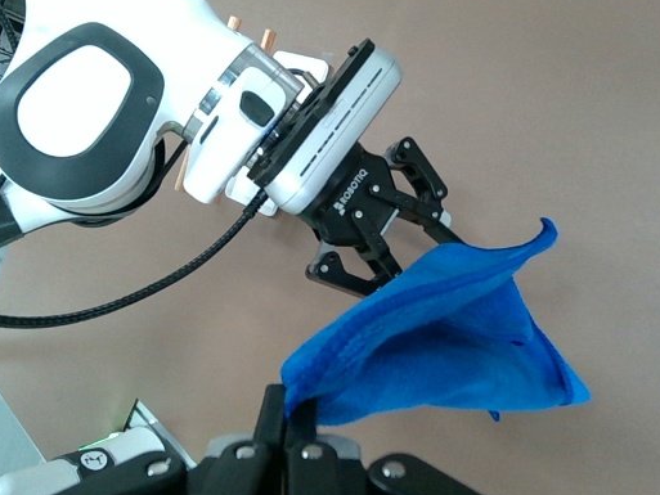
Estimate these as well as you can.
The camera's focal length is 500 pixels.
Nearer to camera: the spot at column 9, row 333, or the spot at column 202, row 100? spot at column 202, row 100
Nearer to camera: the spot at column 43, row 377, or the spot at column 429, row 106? spot at column 429, row 106
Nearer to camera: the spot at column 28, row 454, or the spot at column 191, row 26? spot at column 191, row 26
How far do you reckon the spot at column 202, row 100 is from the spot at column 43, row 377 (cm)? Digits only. 96
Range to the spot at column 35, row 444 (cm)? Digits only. 104
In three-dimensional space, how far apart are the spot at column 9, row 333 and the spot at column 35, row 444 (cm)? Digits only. 26
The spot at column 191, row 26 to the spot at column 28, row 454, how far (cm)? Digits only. 108
